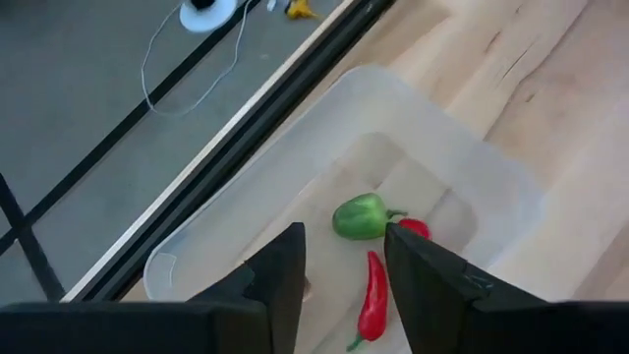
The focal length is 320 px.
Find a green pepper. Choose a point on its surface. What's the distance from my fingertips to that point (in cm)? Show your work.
Where the fingertips would meet: pixel (346, 235), depth ~ 11.0 cm
Green pepper: pixel (359, 216), depth ~ 20.0 cm
Forward = object depth - fingertip depth = 20.0 - 11.0 = 9.0 cm
Right of the fingertips ~ 1.6 cm
Down from the fingertips ~ 0.4 cm
Total distance = sqrt(forward**2 + right**2 + down**2) = sqrt(9.0**2 + 1.6**2 + 0.4**2) = 9.1 cm
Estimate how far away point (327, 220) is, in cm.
23.1
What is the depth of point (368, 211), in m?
0.199
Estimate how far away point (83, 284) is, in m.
0.240
